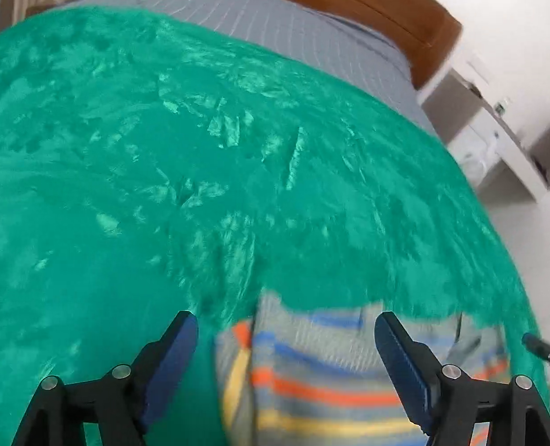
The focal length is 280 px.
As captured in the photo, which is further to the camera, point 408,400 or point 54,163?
point 54,163

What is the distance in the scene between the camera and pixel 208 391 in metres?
0.14

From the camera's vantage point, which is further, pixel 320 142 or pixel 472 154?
pixel 472 154

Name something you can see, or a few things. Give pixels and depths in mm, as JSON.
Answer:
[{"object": "striped knit garment", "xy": [333, 414], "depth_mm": 148}, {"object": "plush green blanket", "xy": [132, 213], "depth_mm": 196}, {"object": "grey striped sheet", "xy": [253, 17], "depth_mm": 753}]

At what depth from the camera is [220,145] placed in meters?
0.29

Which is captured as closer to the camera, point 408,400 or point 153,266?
point 408,400

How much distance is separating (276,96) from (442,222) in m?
0.35

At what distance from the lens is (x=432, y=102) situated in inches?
55.19

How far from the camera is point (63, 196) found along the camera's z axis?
17.5 centimetres

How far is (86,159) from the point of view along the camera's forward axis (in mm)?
205

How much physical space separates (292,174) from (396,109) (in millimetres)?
639

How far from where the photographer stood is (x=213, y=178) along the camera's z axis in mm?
255

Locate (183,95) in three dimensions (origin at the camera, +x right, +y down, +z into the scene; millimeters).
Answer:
(-122, -172, 327)

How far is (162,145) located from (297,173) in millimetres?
153

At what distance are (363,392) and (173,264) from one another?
167 mm

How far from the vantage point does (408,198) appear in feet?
1.31

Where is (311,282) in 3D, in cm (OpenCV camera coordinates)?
(3.0, 4.9, 22.3)

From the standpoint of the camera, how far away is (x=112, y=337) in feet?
0.45
